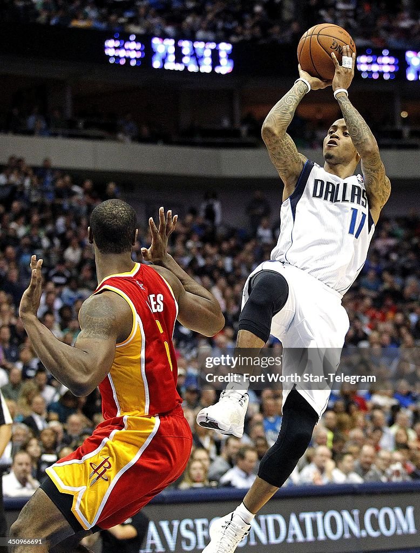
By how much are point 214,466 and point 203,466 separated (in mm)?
395

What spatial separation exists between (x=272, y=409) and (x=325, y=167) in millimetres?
5448

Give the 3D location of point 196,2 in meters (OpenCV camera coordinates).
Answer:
(-0.38, -7.93, 23.33)

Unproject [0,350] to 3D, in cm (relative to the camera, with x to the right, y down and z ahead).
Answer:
(-279, 99, 1074)

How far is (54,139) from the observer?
2084 centimetres

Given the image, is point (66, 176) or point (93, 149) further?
point (93, 149)

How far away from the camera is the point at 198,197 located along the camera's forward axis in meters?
24.9

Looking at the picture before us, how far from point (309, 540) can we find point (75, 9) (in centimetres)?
1677

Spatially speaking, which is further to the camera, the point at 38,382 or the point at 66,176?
the point at 66,176

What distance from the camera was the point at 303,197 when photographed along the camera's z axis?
5.74 meters

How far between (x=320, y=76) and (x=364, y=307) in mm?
10935

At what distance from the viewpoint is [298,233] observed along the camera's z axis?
567cm

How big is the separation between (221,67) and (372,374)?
38.8 feet

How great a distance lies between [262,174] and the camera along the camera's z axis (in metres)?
23.4

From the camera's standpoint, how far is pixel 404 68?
22734 mm

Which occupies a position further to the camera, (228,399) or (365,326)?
(365,326)

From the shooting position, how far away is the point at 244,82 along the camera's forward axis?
24.0m

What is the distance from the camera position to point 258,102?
27203mm

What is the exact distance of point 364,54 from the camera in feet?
73.0

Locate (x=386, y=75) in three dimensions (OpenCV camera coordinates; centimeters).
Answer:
(493, -560, 2253)

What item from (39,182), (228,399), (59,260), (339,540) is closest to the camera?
(228,399)

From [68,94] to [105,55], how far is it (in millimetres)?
2952

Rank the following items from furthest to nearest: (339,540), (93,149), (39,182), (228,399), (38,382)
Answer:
(93,149), (39,182), (38,382), (339,540), (228,399)
